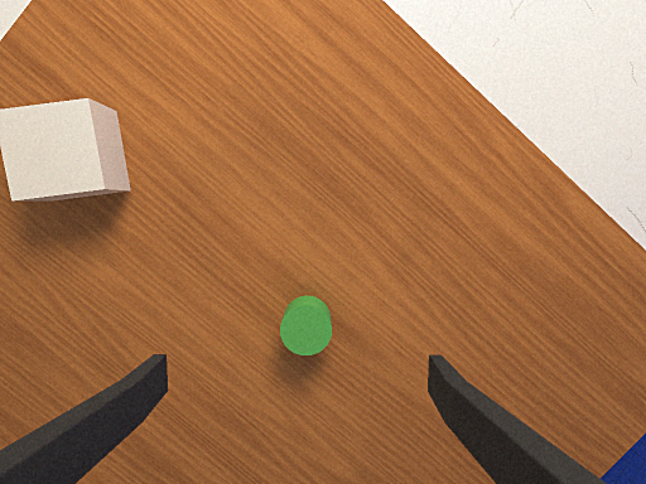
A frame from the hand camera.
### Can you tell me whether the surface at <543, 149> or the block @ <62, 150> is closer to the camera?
the block @ <62, 150>

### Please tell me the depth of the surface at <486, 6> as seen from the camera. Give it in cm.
21.9 centimeters

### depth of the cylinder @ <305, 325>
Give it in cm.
21.2 centimeters

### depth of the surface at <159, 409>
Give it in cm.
23.9 centimeters

